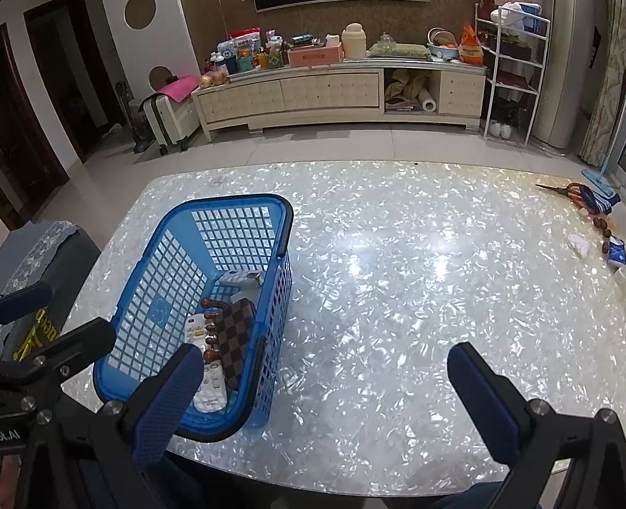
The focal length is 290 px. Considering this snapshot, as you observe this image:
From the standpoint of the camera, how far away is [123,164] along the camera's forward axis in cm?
216.3

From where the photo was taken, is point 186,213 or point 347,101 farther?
point 347,101

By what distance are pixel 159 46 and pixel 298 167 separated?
79.54 inches

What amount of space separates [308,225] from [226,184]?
0.881 ft

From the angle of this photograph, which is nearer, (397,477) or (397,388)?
(397,477)

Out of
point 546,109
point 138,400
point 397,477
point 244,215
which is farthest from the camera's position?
point 546,109

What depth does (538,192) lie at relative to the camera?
49.3 centimetres

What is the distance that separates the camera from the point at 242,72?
5.121ft

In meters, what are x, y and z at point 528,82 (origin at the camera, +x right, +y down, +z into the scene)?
(1.333, -1.107, 1.222)

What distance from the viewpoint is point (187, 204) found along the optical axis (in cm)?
39.9

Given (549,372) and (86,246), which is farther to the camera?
(86,246)

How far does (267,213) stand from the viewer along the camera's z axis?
38.4 centimetres

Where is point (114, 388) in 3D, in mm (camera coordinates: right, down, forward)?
(-239, 155, 262)

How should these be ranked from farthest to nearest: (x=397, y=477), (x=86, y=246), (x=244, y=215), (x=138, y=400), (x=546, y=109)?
(x=546, y=109) → (x=86, y=246) → (x=244, y=215) → (x=397, y=477) → (x=138, y=400)

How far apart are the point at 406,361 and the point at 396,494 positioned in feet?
0.552

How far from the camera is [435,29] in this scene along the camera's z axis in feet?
4.227

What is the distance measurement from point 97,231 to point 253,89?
1369 millimetres

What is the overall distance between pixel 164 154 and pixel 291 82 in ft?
3.883

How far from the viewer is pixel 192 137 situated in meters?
2.108

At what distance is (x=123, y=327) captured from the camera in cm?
30.5

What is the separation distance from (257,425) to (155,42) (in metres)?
2.483

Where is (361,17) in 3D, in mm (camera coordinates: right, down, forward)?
(281, -1507, 1386)

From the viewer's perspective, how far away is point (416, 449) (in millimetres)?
260
